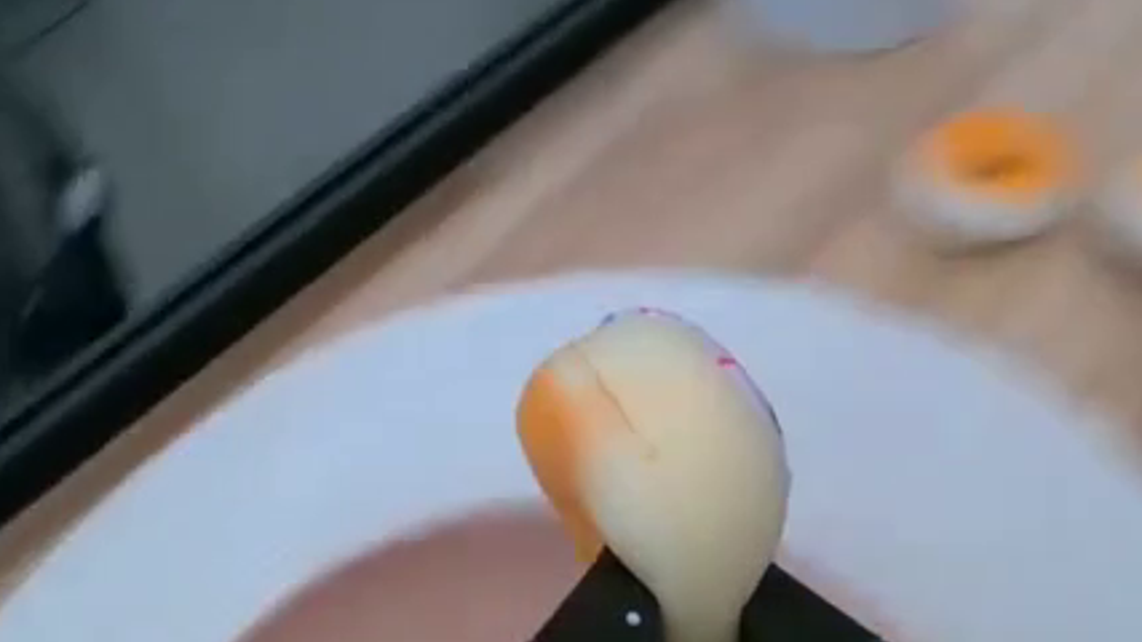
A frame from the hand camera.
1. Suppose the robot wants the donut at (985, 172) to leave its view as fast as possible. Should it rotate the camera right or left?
Left.
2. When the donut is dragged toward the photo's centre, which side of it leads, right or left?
Left.
